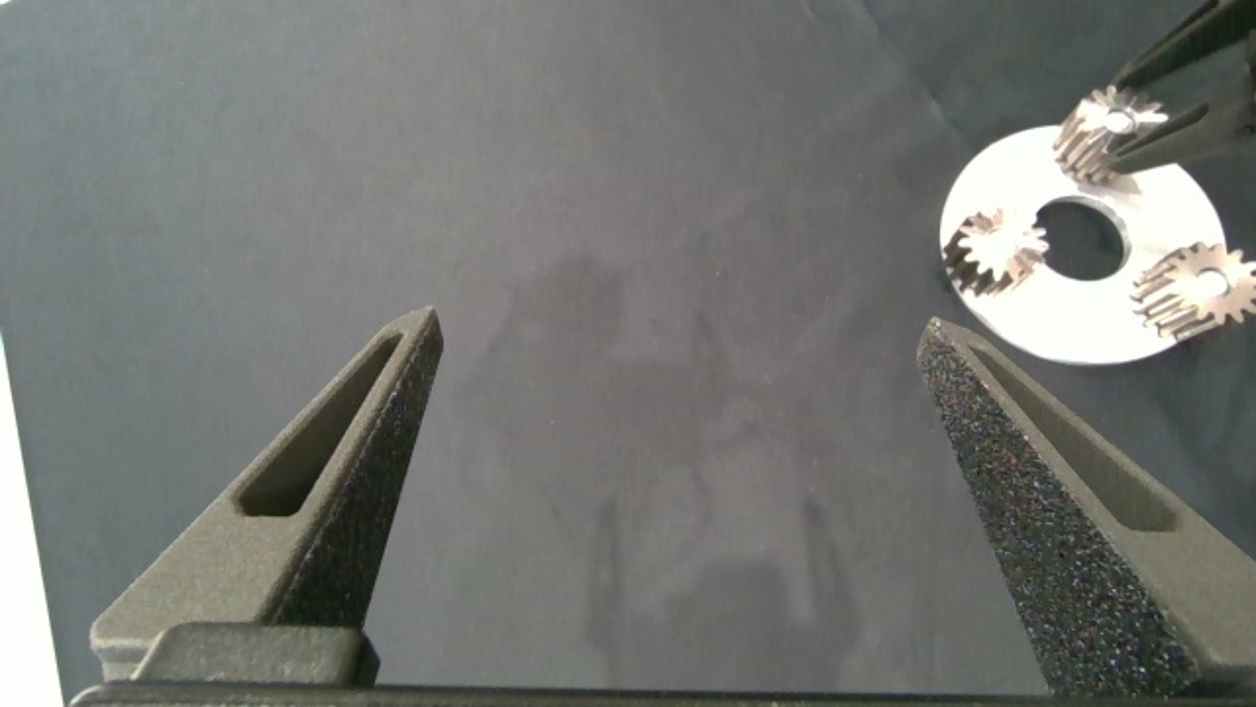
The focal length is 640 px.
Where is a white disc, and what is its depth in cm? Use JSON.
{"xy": [1066, 317], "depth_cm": 32.9}
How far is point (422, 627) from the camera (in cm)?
32.9
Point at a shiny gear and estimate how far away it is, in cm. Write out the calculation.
Position in the image: (992, 254)
Edge pixels: (965, 222), (1023, 280)
Size in the image = √((1023 - 965)² + (280 - 222)²) = 82 px
Real size ≈ 4.1 cm
Distance = focal length · real size / size in the image = 640 · 4.1 / 82 = 32.0 cm
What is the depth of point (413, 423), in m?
0.110
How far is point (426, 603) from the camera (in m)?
0.333
